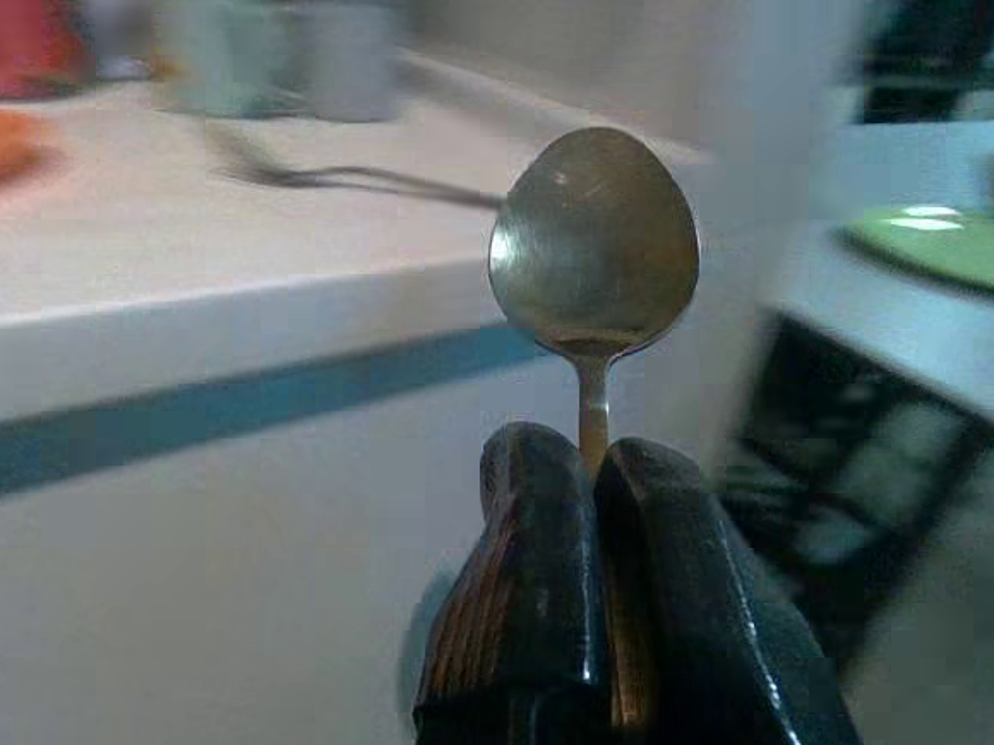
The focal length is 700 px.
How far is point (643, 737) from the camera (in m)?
0.062
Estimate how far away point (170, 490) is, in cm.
27.6
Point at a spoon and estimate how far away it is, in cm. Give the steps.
Position in the image: (593, 233)
Edge pixels: (489, 240), (663, 335)
Apparent size = sqrt((663 - 489)**2 + (335 - 240)**2) = 198 px
Physical size ~ 4.0 cm
Distance = focal length * physical size / apparent size = 700 * 4.0 / 198 = 14.1 cm
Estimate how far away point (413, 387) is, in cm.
31.5
